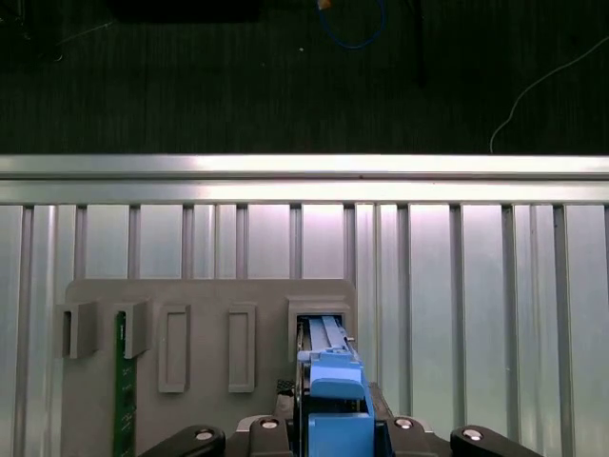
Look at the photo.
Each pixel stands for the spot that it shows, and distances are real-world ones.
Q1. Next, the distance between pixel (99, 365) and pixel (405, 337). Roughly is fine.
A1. approximately 22 cm

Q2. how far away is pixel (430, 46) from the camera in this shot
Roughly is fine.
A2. approximately 111 cm

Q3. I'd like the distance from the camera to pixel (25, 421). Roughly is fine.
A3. approximately 27 cm

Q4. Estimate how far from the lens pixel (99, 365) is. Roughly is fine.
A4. approximately 26 cm

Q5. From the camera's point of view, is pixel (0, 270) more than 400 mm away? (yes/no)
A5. no

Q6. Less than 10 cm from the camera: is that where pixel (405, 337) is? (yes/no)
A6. no

